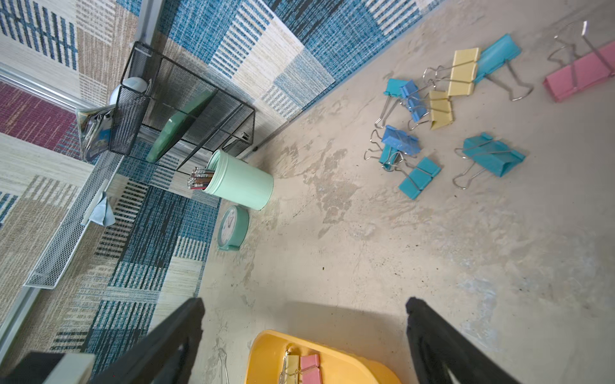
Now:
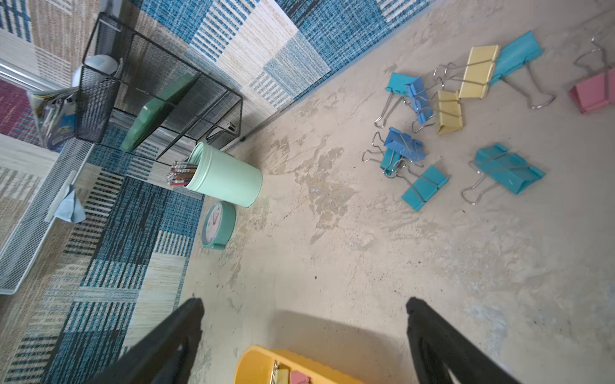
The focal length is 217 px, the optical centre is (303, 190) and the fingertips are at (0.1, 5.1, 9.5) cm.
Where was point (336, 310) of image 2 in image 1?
[342, 296]
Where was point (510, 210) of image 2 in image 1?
[496, 191]
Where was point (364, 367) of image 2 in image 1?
[368, 345]
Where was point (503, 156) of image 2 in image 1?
[487, 144]
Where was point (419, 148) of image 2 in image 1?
[414, 142]
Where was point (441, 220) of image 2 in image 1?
[435, 206]
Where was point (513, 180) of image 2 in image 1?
[496, 163]
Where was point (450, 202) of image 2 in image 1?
[444, 189]
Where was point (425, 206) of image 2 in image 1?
[421, 194]
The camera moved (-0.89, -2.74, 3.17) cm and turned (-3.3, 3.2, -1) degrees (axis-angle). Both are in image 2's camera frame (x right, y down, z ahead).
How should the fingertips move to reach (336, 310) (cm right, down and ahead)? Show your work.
Same point in image 1: (342, 296)
Lens distortion: small
Corrected for the turn = (342, 296) rotated by (3.3, -3.2, 1) degrees = (327, 281)
Parallax in y = 281 - 310 = -29 px
Pixels from centre = 281 - 190 = 91 px
Depth = (focal length · move down - pixels from centre · move ahead) / parallax = (217 · (-2.74) - 91 · 3.17) / (-29) = (-594.58 - 288.47) / (-29) = -883.05 / (-29) = 30.4 cm
Right of the camera ≈ 4.6 cm
Down from the camera ≈ 15.8 cm
From the fingertips = (right, down, depth) - fingertips = (4.6, 15.8, 30.4) - (0.1, 5.1, 9.5) = (4.5, 10.7, 20.9) cm
Between the fingers? no
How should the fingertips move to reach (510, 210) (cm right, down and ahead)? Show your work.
Same point in image 1: (496, 191)
Lens distortion: small
Corrected for the turn = (496, 191) rotated by (3.3, -3.2, 1) degrees = (476, 182)
Parallax in x = 476 - 510 = -34 px
Pixels from centre = 476 - 303 = 173 px
Depth = (focal length · move right - pixels from centre · move ahead) / parallax = (217 · (-0.89) - 173 · 3.17) / (-34) = (-193.13 - 548.41) / (-34) = -741.54 / (-34) = 21.8 cm
Right of the camera ≈ 20.9 cm
Down from the camera ≈ 1.9 cm
From the fingertips = (right, down, depth) - fingertips = (20.9, 1.9, 21.8) - (0.1, 5.1, 9.5) = (20.8, -3.2, 12.3) cm
Between the fingers? no
